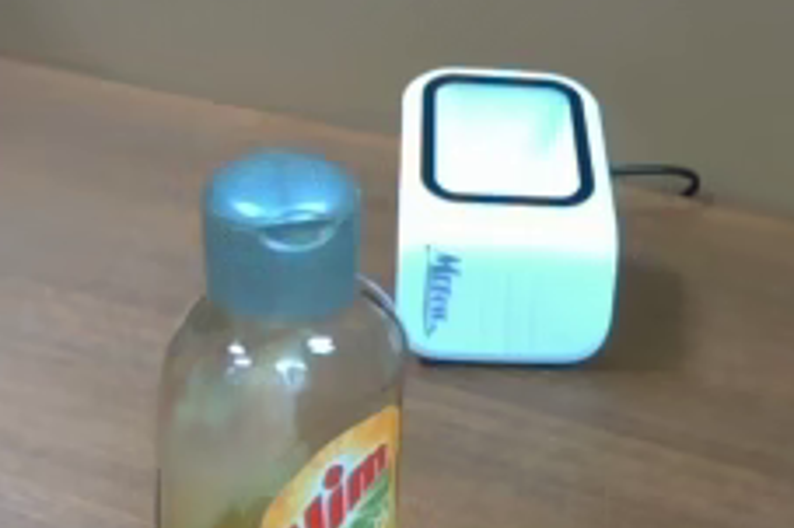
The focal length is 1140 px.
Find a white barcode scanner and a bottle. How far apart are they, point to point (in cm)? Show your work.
White barcode scanner: pixel (505, 277), depth: about 45.5 cm
Bottle: pixel (281, 375), depth: about 22.9 cm
Offset across the image: about 4.0 cm
Depth offset = 45.5 - 22.9 = 22.6 cm
Total distance = sqrt(offset across the image^2 + depth offset^2) = sqrt(4.0^2 + 22.6^2) = 23.0 cm
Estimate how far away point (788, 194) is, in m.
0.628
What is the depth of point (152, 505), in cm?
37.5
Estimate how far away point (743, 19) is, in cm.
59.6
